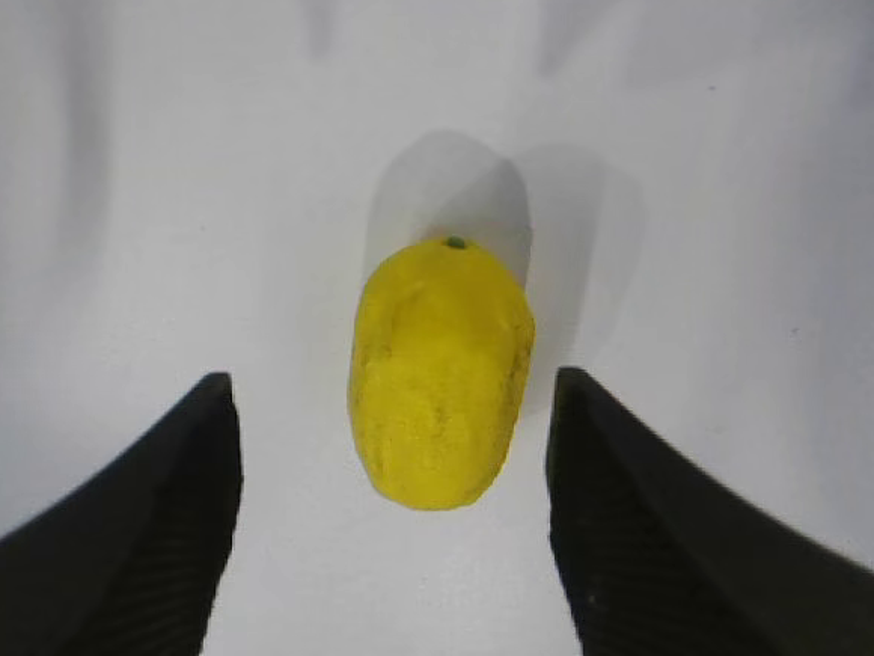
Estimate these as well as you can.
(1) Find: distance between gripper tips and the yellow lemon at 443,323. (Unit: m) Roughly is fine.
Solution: 0.05 m
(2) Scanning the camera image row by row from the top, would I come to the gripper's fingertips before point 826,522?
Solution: yes
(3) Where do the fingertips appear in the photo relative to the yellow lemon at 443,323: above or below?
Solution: below
